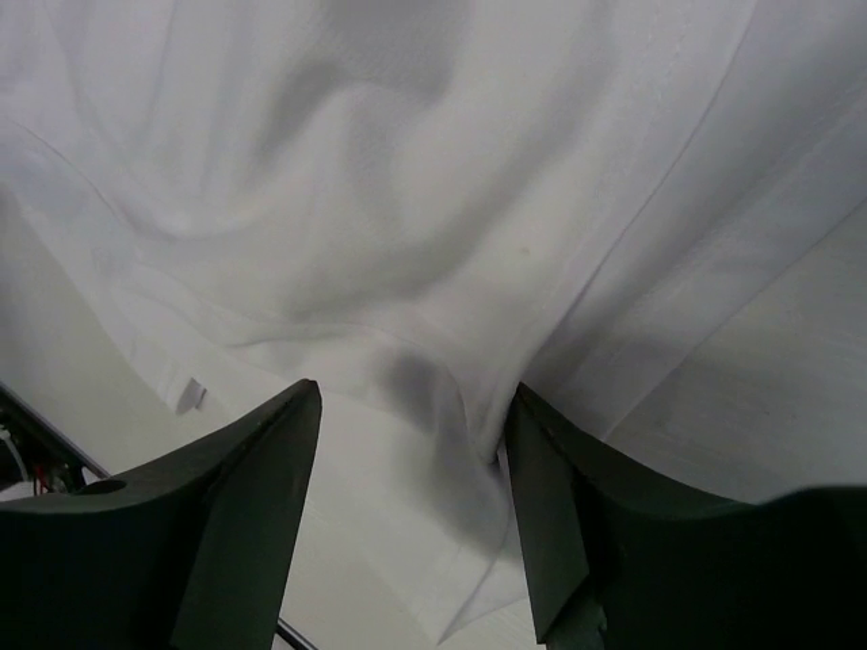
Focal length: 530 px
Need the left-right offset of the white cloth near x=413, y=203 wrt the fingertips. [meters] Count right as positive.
+0.001

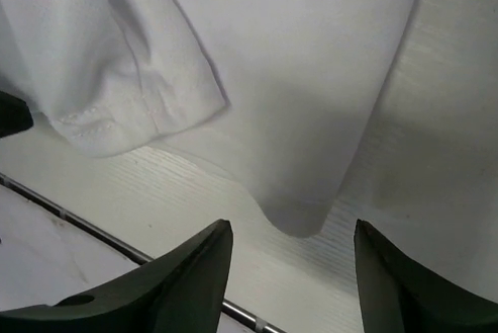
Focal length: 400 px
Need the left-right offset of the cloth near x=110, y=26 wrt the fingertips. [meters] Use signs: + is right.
-0.065

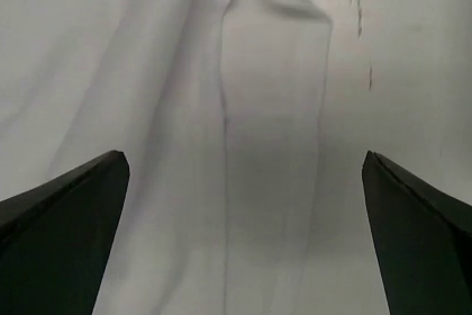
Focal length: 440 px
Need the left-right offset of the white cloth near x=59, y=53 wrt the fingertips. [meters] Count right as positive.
-0.113

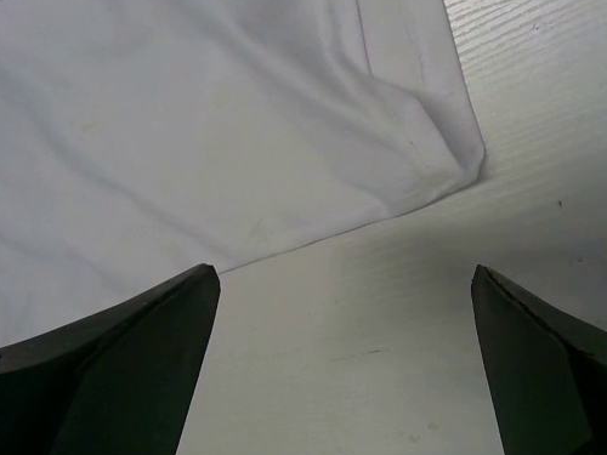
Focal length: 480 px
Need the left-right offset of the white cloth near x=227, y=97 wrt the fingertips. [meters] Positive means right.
-0.065

